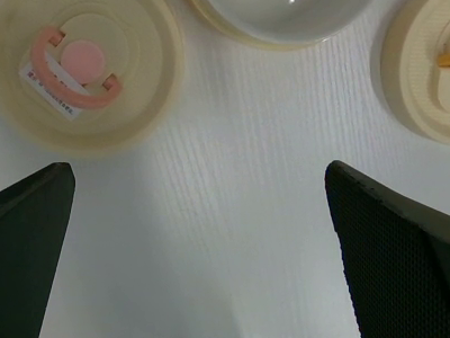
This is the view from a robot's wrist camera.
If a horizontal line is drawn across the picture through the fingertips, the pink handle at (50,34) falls above it.
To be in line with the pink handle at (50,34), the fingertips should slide 3.2 inches to the left.
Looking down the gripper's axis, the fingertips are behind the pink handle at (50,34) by 4.3 inches.
